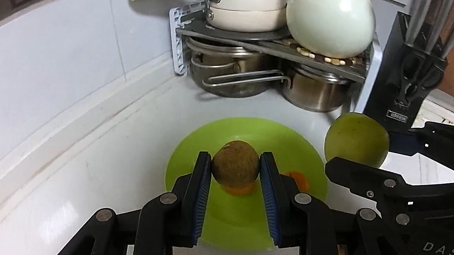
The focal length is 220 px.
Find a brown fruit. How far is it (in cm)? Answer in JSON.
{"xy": [236, 161], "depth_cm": 11.2}
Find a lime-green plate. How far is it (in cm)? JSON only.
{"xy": [234, 220], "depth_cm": 23.5}
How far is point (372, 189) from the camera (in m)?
0.095
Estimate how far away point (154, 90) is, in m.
0.462
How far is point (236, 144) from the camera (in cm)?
12.0
